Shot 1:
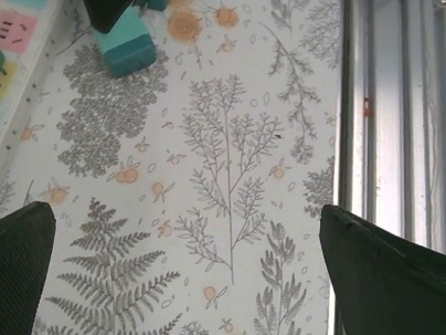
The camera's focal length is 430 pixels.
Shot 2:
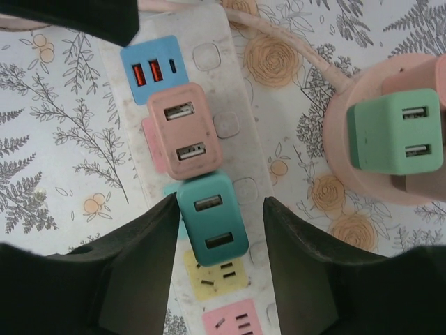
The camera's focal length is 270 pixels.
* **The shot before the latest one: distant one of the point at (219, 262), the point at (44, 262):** The point at (219, 262).
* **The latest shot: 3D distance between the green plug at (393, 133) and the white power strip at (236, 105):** 85 mm.
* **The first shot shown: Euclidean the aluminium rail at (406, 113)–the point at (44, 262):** 325 mm.
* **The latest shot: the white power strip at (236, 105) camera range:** 166 mm.
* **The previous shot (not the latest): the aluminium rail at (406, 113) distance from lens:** 373 mm.
